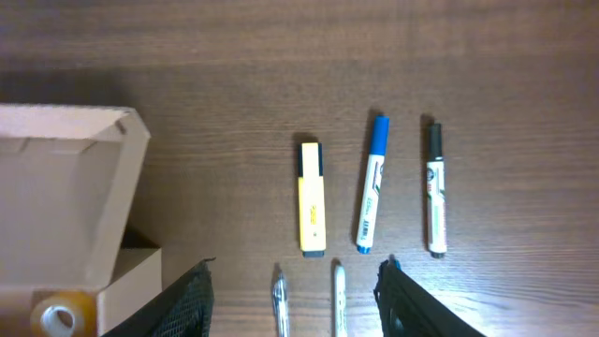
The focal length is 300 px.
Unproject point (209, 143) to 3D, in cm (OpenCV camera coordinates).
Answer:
(-9.1, -2.5, 31.4)

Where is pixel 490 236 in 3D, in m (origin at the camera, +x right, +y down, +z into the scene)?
(0.210, 0.074, 0.326)

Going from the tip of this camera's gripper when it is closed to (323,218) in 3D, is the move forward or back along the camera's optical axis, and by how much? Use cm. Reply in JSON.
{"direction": "forward", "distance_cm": 21.3}

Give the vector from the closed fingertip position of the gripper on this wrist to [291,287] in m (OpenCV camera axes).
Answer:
(-0.005, 0.094, 0.231)

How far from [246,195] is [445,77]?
240 millimetres

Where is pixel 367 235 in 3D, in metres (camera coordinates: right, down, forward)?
(0.071, 0.069, 0.307)

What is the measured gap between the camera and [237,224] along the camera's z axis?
32.0 centimetres

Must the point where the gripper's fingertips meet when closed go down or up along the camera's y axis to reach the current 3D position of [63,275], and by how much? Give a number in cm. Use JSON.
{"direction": "down", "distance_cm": 4.5}

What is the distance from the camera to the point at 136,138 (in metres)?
0.280

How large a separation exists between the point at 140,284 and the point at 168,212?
74 millimetres

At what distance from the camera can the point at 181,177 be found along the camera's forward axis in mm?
316

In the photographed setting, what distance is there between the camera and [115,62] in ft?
1.008

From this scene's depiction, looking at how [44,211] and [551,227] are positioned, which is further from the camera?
[551,227]

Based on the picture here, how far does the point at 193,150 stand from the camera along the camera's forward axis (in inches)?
12.38

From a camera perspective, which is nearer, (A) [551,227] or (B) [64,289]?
(B) [64,289]

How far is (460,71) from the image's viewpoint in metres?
0.314

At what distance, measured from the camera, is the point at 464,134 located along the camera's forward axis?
318 mm

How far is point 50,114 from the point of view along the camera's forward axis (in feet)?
0.836

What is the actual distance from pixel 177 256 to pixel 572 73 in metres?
0.459

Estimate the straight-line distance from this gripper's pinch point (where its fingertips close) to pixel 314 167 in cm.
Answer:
21.0

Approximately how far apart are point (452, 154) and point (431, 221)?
7.4 centimetres

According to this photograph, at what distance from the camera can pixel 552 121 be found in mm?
319

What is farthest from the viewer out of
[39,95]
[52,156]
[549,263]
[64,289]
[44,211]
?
[549,263]

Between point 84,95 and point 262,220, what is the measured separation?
223 mm

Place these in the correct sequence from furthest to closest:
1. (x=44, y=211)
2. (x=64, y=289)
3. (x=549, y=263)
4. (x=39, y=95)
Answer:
1. (x=549, y=263)
2. (x=39, y=95)
3. (x=44, y=211)
4. (x=64, y=289)

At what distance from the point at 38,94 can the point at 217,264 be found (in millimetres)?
254
